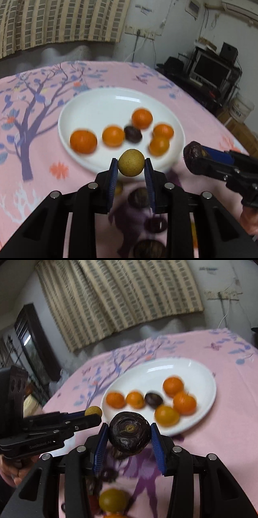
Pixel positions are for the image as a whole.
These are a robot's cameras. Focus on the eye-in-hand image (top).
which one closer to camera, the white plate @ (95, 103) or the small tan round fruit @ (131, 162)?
The small tan round fruit, I think.

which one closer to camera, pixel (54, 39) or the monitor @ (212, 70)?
Pixel (54, 39), I think.

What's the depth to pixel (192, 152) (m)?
Maybe 0.119 meters.

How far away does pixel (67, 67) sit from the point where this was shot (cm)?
Maybe 43.2 centimeters.

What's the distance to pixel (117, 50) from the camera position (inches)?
Depth: 37.9 inches.

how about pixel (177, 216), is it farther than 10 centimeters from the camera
No.

